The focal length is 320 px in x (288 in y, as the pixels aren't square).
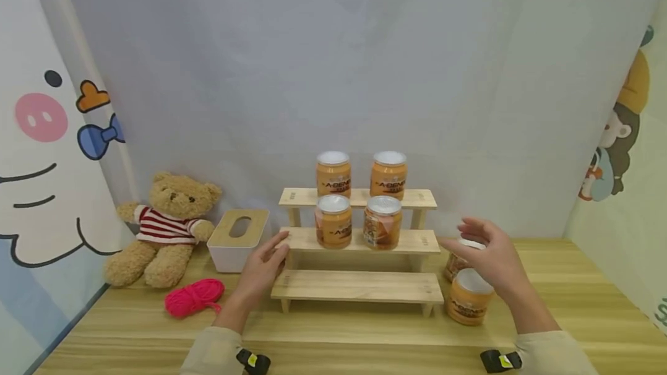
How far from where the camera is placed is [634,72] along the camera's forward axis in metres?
0.576

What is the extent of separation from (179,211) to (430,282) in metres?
0.529

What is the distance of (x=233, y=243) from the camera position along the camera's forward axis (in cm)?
63.3

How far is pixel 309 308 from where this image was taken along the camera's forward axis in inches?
22.23

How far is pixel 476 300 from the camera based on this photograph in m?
0.508

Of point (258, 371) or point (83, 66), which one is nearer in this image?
point (258, 371)

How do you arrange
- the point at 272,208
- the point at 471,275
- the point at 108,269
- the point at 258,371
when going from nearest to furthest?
the point at 258,371 < the point at 471,275 < the point at 108,269 < the point at 272,208

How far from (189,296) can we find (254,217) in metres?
0.217

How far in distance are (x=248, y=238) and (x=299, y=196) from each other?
148mm

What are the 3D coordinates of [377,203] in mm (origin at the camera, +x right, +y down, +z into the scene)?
(74, 30, 534)

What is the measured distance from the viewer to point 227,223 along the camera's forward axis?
67.5cm

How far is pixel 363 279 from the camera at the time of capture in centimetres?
56.3

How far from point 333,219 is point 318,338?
0.216 meters

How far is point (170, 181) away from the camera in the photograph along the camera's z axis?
684mm

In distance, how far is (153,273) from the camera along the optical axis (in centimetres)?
58.9

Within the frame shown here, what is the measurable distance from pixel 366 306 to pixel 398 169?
0.918 feet

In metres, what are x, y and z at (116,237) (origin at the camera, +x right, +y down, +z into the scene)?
(-0.460, 0.116, 0.666)

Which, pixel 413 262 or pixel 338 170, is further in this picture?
pixel 413 262

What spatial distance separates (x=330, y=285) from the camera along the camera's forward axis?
1.807 feet

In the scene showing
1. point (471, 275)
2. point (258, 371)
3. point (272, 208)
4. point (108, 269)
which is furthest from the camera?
point (272, 208)

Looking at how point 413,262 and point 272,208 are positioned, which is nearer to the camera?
point 413,262

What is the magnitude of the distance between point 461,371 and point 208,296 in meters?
0.442

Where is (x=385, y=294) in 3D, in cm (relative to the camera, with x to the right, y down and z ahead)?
(9.0, 20.1, 53.0)
